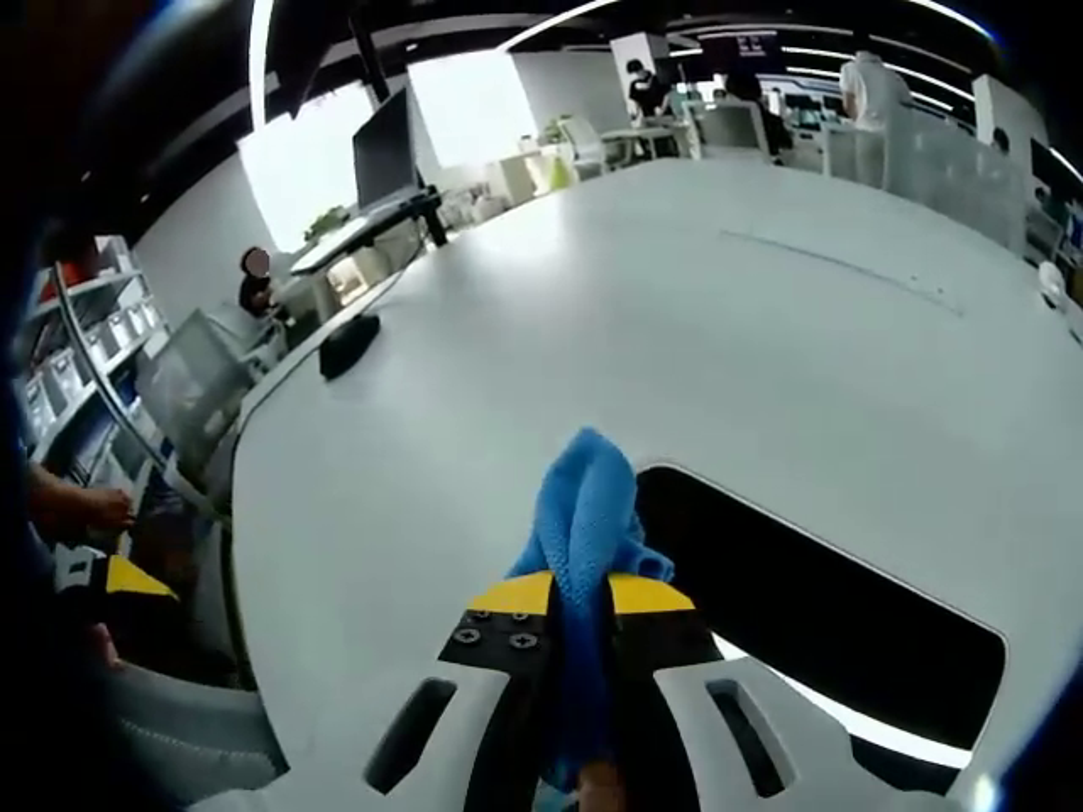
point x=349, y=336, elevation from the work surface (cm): 2.2
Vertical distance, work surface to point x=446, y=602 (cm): 0.0
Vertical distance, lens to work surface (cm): 14.0
